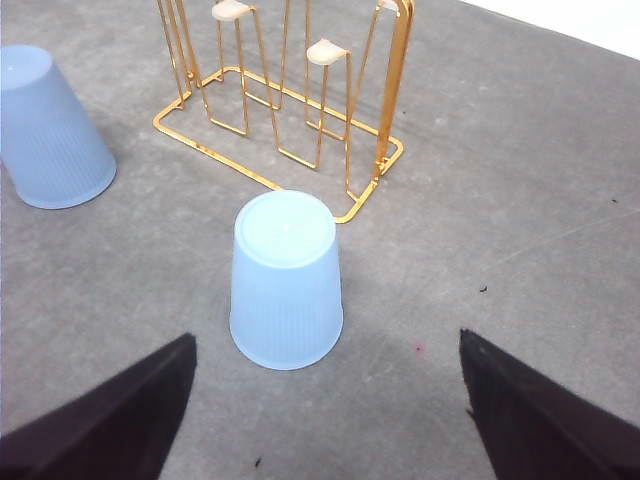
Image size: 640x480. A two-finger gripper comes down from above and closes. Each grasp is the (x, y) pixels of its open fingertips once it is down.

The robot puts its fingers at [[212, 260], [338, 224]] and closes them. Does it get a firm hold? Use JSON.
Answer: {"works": true}

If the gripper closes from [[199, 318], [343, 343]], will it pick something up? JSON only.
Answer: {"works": false, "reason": "misses"}

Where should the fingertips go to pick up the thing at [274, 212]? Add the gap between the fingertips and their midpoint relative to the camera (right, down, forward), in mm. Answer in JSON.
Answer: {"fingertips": [[214, 271], [354, 268]], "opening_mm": 82, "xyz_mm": [-25, 18, 267]}

